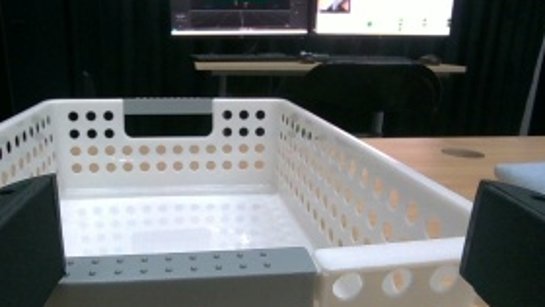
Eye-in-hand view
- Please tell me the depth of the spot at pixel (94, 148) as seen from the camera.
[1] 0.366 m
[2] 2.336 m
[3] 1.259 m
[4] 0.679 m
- [1]
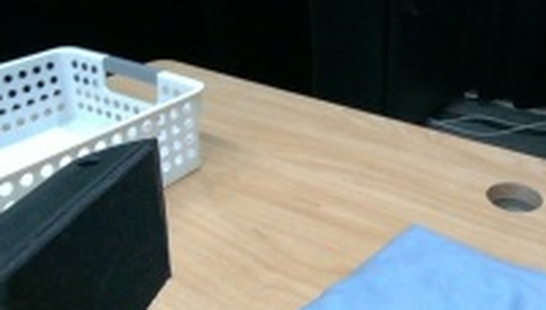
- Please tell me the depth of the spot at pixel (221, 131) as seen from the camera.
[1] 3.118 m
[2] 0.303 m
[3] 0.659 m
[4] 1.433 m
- [3]
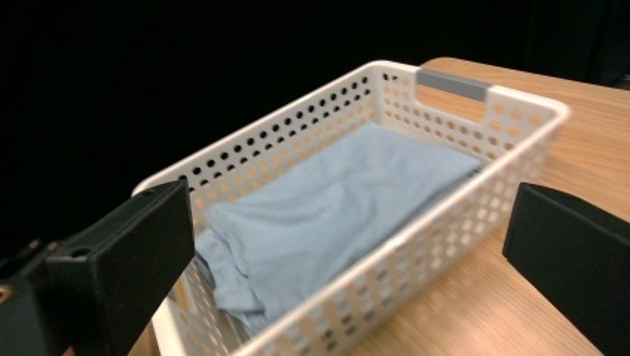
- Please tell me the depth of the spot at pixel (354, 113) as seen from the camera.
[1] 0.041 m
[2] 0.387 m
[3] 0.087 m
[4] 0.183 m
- [2]
